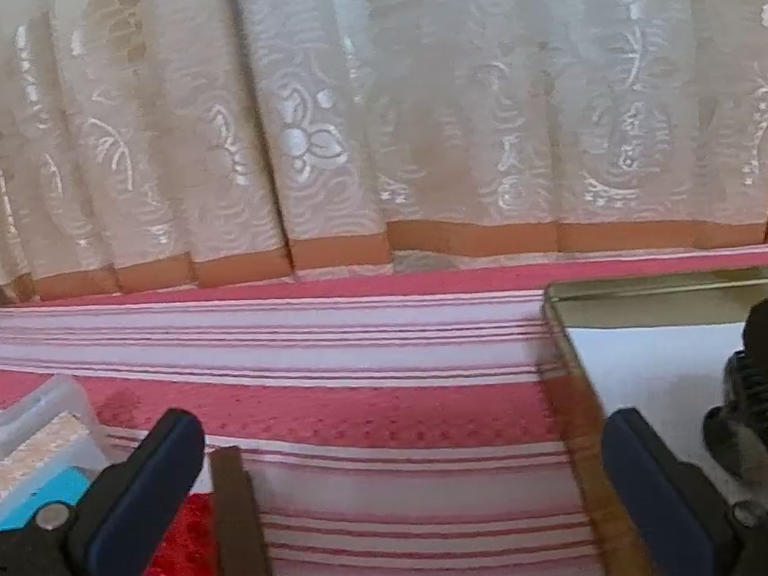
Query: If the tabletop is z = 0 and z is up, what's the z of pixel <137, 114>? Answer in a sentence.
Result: Pixel <137, 114> is 6.9 inches above the tabletop.
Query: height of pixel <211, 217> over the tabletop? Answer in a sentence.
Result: Relative to the tabletop, the height of pixel <211, 217> is 2.8 inches.
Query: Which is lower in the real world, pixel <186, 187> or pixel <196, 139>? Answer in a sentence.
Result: Of pixel <186, 187> and pixel <196, 139>, pixel <186, 187> is lower.
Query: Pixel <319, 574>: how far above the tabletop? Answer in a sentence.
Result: Pixel <319, 574> is 0.0 inches above the tabletop.
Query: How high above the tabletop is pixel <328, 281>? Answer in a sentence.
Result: Relative to the tabletop, the height of pixel <328, 281> is 0.0 inches.
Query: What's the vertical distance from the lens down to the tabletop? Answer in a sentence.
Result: The camera is 7.0 inches above the tabletop.
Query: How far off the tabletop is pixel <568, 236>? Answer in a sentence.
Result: Measured up from the tabletop, pixel <568, 236> is at 0.8 inches.
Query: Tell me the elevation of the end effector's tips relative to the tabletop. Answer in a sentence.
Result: The fingertips are 3.6 inches off the tabletop.
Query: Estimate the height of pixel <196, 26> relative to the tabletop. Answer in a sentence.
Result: Pixel <196, 26> is 9.4 inches above the tabletop.
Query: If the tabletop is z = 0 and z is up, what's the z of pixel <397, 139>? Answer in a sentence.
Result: Measured up from the tabletop, pixel <397, 139> is at 4.7 inches.
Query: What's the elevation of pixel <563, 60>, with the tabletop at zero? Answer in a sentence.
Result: Pixel <563, 60> is 7.3 inches above the tabletop.
